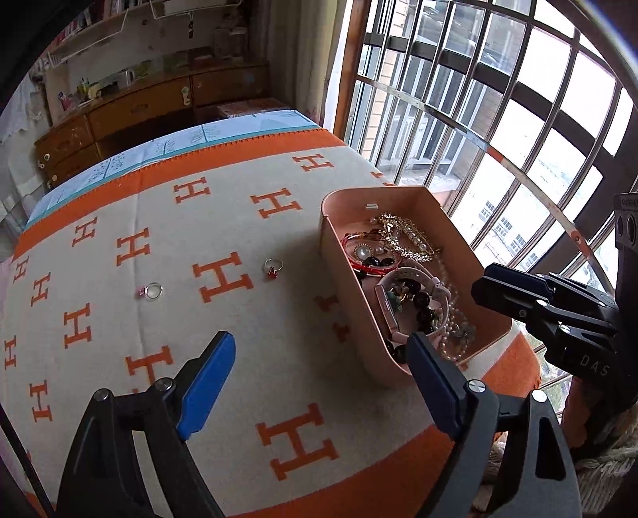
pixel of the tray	<339, 286>
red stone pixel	<272, 271>
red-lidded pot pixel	Not visible
